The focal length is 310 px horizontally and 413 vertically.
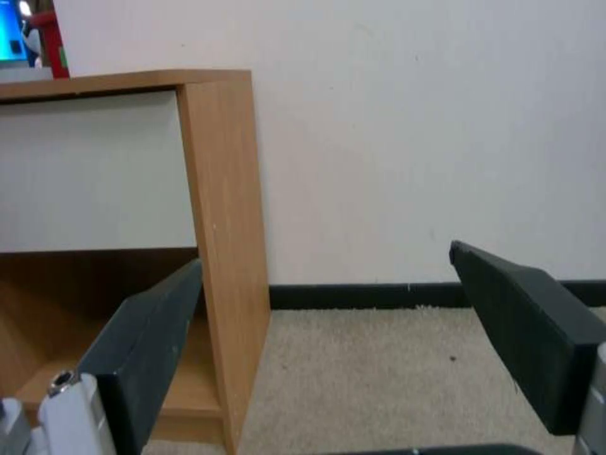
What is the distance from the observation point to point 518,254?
77.4cm

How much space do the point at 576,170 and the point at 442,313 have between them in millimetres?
395

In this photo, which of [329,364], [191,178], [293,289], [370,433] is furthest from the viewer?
[293,289]

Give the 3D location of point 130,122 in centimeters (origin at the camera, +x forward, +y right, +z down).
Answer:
(37.6, -21.3, -9.8)

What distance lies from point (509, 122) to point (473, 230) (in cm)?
20.3

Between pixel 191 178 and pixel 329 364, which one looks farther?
pixel 329 364

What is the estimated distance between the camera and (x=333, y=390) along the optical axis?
618mm

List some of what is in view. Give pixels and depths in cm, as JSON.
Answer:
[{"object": "white wall", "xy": [410, 139], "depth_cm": 70.7}]

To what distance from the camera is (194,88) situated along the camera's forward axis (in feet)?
1.272

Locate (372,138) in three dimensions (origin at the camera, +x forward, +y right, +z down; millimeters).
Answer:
(711, 161, -157)

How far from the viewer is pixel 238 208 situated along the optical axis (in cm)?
55.5

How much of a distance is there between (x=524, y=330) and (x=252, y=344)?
1.895ft

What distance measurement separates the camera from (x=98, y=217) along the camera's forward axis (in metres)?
0.421

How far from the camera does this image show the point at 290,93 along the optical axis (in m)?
0.689

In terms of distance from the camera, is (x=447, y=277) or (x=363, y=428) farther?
(x=447, y=277)

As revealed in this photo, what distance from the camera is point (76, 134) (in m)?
0.385

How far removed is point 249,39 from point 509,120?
1.949 ft

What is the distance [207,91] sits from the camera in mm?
430
